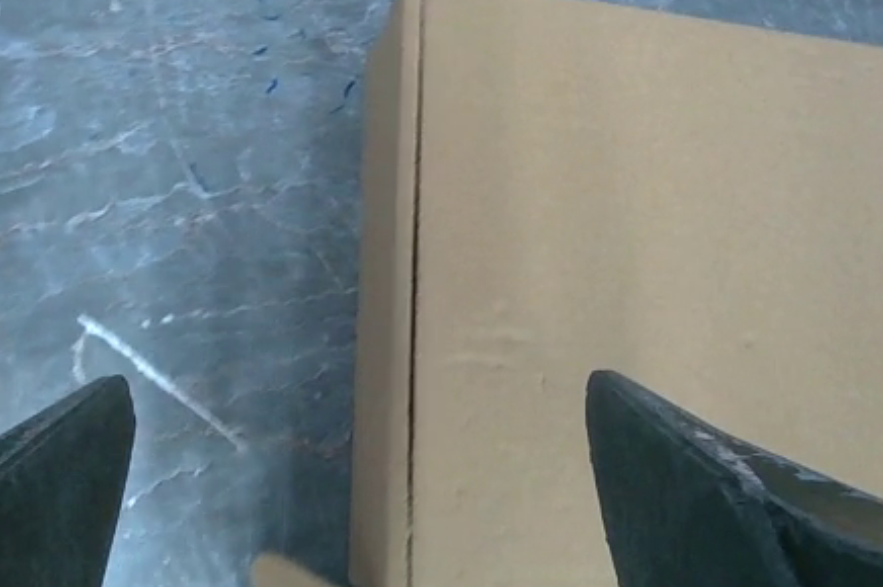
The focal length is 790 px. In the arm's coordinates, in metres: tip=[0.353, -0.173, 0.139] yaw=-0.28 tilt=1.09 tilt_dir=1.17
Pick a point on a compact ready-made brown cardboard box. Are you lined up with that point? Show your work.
Compact ready-made brown cardboard box: at (742, 217)
Spot straight below the gripper: (269, 418)
Offset right in the image ≈ 0.136 m
Offset up in the image ≈ 0.058 m
Image right, in the arm's axes = (cos(yaw), sin(yaw)) = (cos(-0.28), sin(-0.28)) = (0.961, -0.276)
Image up, in the arm's axes = (-sin(yaw), cos(yaw)) = (0.276, 0.961)
Move = offset right × image right + offset up × image up = 0.136 × (0.961, -0.276) + 0.058 × (0.276, 0.961) = (0.147, 0.018) m
New position = tip + move = (0.353, -0.173) + (0.147, 0.018) = (0.500, -0.155) m
Distance to move = √(0.147² + 0.018²) = 0.148 m
Lined up (within 0.02 m)? 0.148 ≥ 0.02, so no
